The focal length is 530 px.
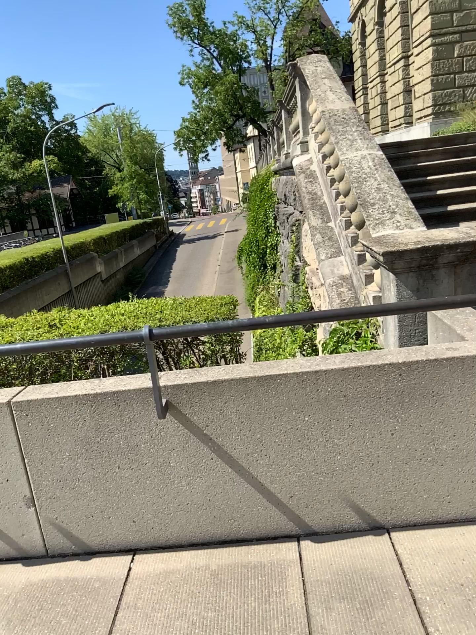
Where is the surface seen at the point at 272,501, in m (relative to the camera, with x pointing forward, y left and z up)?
(2.34, -0.16, -0.85)

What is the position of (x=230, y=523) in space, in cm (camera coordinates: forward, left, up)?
(237, 3, -95)

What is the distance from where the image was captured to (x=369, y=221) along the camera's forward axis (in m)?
3.50

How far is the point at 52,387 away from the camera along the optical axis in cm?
223

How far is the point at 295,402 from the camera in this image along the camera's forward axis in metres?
2.23

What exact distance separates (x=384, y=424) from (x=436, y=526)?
1.74ft

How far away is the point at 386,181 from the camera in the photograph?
3.73 m

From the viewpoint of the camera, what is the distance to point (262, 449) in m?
2.28

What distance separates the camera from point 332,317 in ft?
6.34

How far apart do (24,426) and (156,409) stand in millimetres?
579

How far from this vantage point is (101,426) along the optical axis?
2256mm

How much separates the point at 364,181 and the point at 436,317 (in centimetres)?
154

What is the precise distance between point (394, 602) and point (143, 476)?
111 cm

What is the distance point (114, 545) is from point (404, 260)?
2.09m

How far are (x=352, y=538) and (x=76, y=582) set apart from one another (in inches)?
46.7

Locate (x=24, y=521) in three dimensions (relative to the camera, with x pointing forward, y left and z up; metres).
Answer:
(2.38, 0.96, -0.95)

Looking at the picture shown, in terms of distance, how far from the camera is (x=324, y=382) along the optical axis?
7.23ft

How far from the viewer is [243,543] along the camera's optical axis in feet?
7.70
